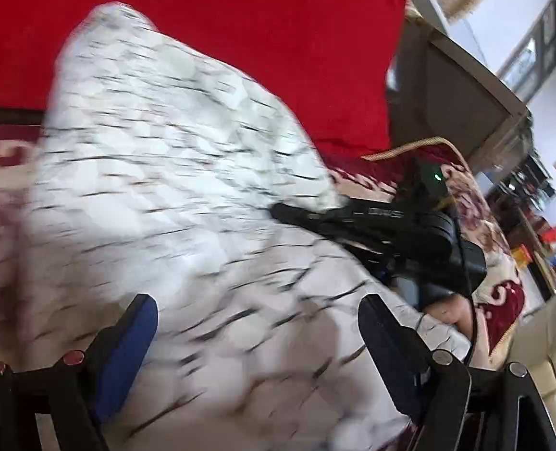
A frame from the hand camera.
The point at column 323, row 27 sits 17.4 inches from the camera.
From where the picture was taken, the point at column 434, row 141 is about 26.5 inches away.
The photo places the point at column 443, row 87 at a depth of 33.9 inches.
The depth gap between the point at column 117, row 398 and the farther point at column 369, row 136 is 21.2 inches.
